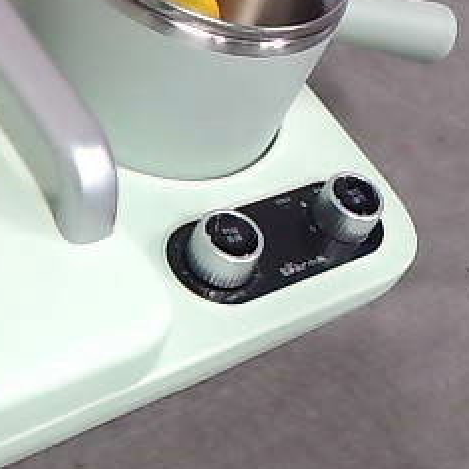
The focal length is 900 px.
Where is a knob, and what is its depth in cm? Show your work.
Location: (223, 247)
Edge pixels: (208, 282), (242, 214)
Span in pixels = √((242 - 208)² + (282 - 214)²) = 76 px
Physical span ≈ 3.7 cm
Depth = focal length · physical span / span in pixels = 900 · 3.7 / 76 = 43.8 cm
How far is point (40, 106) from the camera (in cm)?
34.3
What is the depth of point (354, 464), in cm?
46.6
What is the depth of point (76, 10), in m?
0.38
